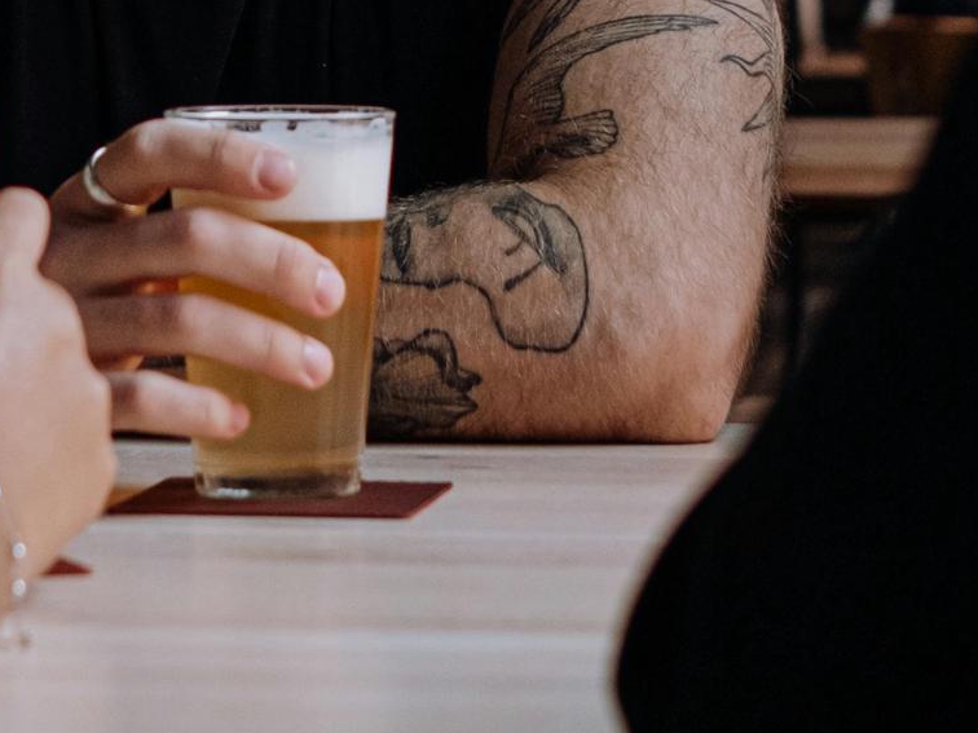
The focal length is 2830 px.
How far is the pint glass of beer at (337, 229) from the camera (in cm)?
106.2
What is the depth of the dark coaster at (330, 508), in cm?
103.4
